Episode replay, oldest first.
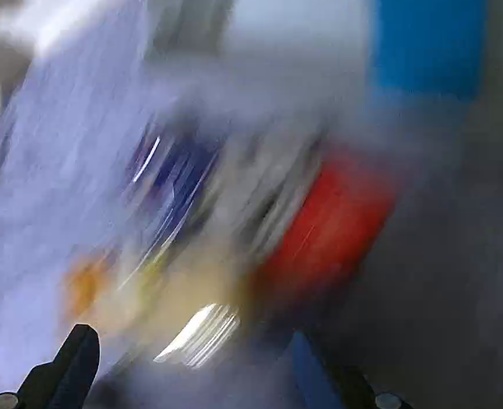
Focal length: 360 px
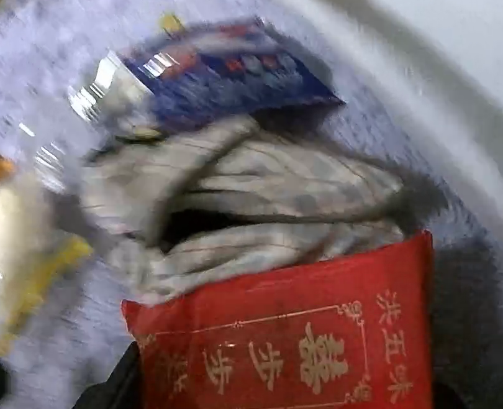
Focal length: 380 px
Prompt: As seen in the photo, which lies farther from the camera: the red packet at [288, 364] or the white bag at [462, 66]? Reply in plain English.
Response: That would be the white bag.

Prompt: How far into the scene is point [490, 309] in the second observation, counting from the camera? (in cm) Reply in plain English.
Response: I'd estimate 10.2 centimeters.

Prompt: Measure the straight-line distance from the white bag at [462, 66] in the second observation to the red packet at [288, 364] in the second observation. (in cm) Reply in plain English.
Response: I get 13.9 centimeters.

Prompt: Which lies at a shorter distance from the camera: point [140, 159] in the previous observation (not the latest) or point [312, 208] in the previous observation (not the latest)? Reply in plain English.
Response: Point [312, 208] in the previous observation (not the latest) sits closer.

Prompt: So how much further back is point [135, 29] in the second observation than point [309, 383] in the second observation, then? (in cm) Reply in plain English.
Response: About 15.3 centimeters.

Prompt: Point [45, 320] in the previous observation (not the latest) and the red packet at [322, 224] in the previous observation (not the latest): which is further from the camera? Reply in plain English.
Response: It's point [45, 320] in the previous observation (not the latest).

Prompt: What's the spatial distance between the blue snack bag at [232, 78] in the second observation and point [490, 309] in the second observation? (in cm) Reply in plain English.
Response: They're about 13.5 centimeters apart.

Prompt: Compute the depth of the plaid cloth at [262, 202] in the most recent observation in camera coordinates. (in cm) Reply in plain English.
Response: The plaid cloth at [262, 202] in the most recent observation sits about 12.5 centimeters away.

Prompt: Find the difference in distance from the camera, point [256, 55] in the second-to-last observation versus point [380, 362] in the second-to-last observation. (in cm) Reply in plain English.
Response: My estimate is 8.9 centimeters.

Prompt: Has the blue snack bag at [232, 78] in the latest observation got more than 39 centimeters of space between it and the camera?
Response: No

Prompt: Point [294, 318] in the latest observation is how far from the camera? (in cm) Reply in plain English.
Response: Roughly 10.0 centimeters.

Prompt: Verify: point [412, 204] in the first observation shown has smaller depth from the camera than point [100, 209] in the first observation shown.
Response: Yes

